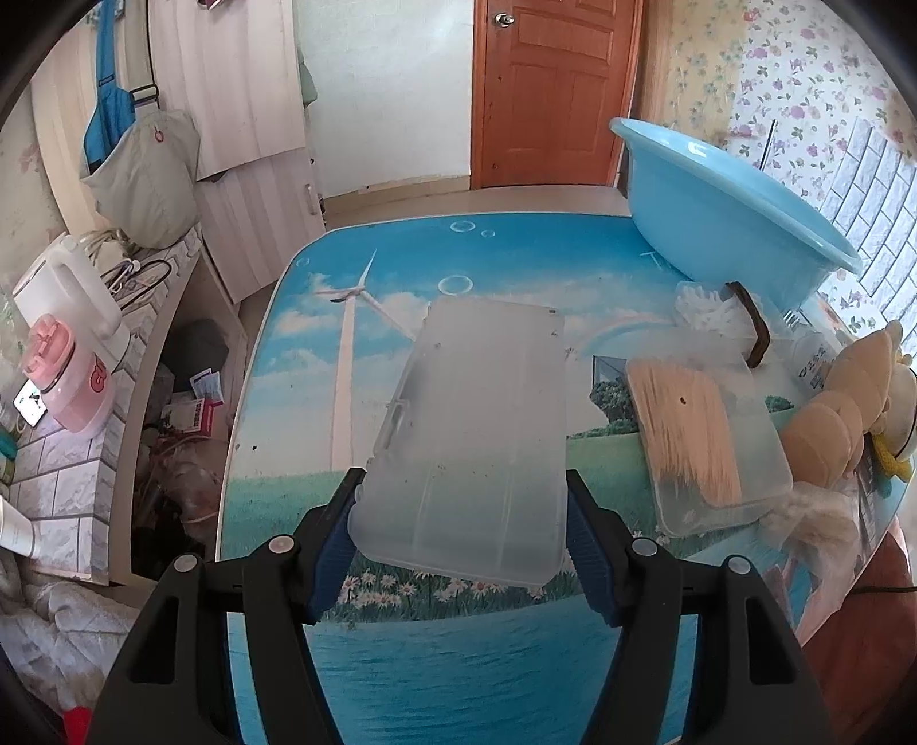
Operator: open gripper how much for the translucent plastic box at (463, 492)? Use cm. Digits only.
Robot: 5.7
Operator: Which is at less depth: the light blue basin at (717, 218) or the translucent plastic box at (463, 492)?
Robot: translucent plastic box
